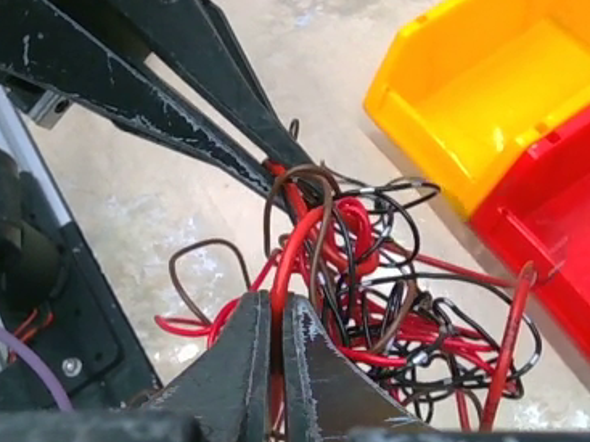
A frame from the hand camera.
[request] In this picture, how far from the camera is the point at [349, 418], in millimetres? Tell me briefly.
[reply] 76 millimeters.
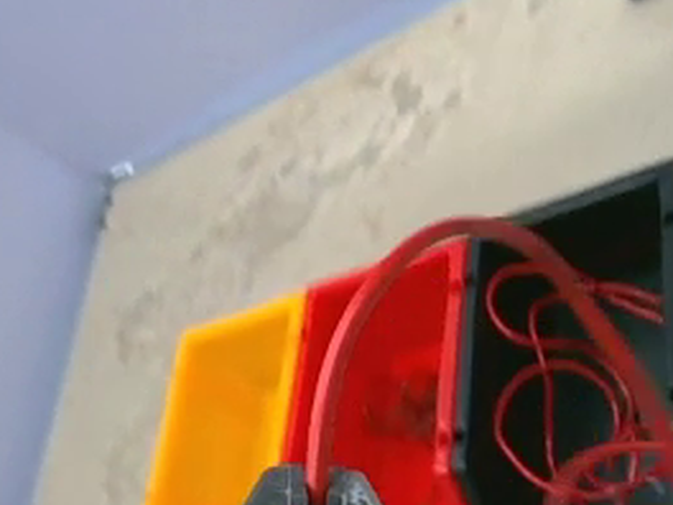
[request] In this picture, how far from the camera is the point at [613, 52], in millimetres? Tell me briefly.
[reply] 659 millimeters.
